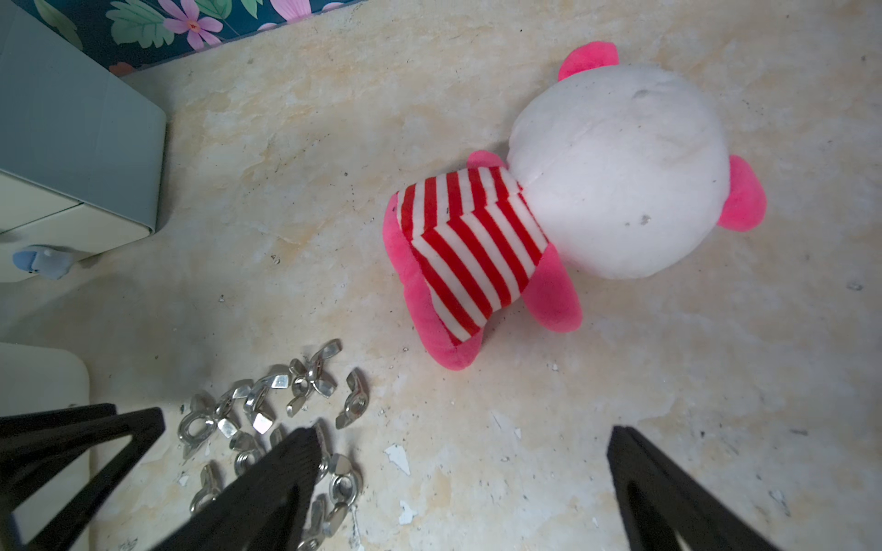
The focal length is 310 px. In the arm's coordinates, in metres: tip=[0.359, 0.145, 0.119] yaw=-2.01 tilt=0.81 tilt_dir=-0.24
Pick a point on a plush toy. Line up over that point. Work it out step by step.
Plush toy: at (620, 180)
Where the gripper would land: (486, 415)
Gap right in the picture: about 0.071 m
Gap up in the picture: about 0.098 m
Picture right, in the arm's axes = (cos(yaw), sin(yaw)) = (cos(-2.01), sin(-2.01)) = (-0.425, -0.905)
Picture up, in the arm's axes = (-sin(yaw), cos(yaw)) = (0.905, -0.425)
Move = gap right * picture right + gap up * picture up = 0.071 * (-0.425, -0.905) + 0.098 * (0.905, -0.425) = (0.059, -0.106) m
Goal = tip + move = (0.359, 0.145) + (0.059, -0.106) = (0.418, 0.039) m
Distance to move = sqrt(0.059^2 + (-0.106)^2) = 0.121 m
Lined up to begin with (within 0.02 m)? 0.121 >= 0.02, so no
